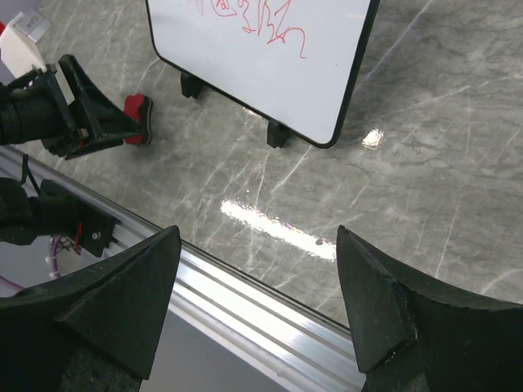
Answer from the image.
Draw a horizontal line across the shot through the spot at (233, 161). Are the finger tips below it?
Yes.
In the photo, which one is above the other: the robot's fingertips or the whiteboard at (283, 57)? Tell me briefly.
In the photo, the whiteboard at (283, 57) is above the robot's fingertips.
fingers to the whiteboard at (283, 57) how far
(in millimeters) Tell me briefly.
My estimate: 214 mm.
